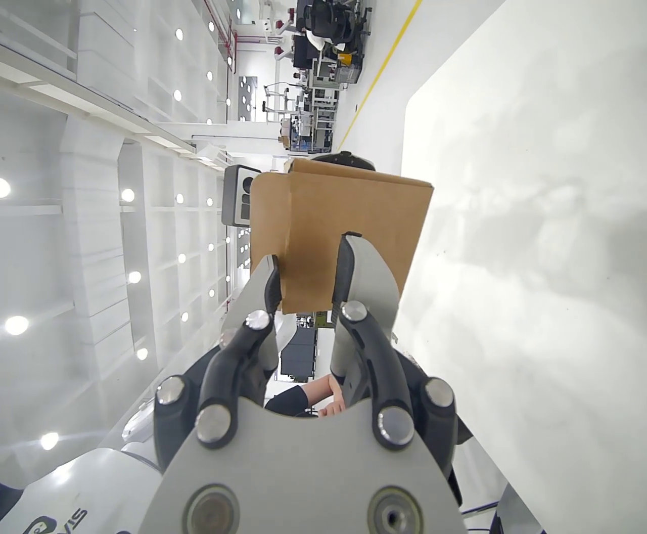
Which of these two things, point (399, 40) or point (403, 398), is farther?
point (399, 40)

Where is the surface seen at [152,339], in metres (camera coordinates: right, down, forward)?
(-3.079, 1.537, 4.232)

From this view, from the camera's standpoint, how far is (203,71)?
4643 millimetres

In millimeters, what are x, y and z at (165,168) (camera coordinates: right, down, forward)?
(-2917, -1617, 4364)

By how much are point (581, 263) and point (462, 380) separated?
0.822 ft

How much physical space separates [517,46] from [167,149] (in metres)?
5.116

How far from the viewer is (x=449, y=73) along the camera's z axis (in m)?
0.396

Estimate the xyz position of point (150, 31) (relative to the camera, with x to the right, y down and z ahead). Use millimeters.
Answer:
(-2854, -3742, 3638)

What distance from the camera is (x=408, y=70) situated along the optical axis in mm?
1613

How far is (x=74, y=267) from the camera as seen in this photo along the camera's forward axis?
10.425ft

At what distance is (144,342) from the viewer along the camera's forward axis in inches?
163.40

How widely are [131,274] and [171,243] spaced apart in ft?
2.954

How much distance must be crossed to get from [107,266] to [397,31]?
4.714 metres

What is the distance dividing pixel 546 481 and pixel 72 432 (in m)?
5.125

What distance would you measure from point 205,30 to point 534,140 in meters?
6.856

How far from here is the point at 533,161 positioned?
9.92 inches

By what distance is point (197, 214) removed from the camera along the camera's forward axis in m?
5.292

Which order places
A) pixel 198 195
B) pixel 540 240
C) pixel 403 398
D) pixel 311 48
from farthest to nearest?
pixel 198 195 > pixel 311 48 > pixel 540 240 > pixel 403 398

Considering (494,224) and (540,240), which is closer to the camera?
(540,240)

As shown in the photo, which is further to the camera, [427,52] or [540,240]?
[427,52]

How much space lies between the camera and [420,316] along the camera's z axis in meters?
0.504

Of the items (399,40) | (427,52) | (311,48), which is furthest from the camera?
(311,48)

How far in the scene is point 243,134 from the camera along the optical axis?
13.344 feet
